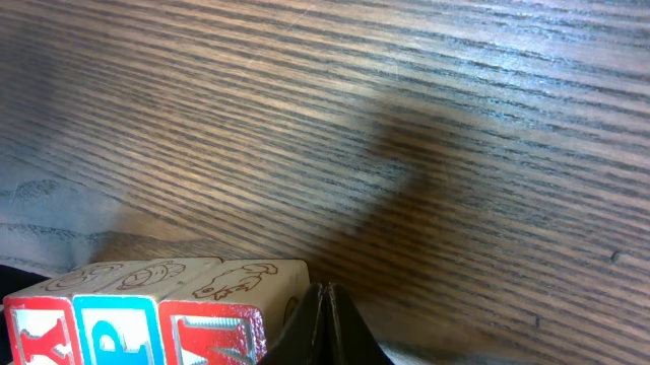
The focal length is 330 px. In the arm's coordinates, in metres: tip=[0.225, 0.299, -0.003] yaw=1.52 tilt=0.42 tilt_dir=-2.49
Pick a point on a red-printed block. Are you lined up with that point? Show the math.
Red-printed block: at (44, 339)
Spot straight below the gripper: (326, 292)
Gap right in the image ≈ -0.077 m
Gap up in the image ≈ -0.012 m
Image right, in the arm's axes = (cos(yaw), sin(yaw)) = (cos(1.52), sin(1.52)) = (0.051, 0.999)
Image up, in the arm's axes = (-sin(yaw), cos(yaw)) = (-0.999, 0.051)
Move = gap right × image right + gap up × image up = -0.077 × (0.051, 0.999) + (-0.012) × (-0.999, 0.051) = (0.008, -0.078) m
Goal = tip + move = (0.225, 0.299) + (0.008, -0.078) = (0.233, 0.221) m
Distance to move = √(0.008² + (-0.078)²) = 0.078 m
Lined up (within 0.02 m)? 0.078 ≥ 0.02, so no
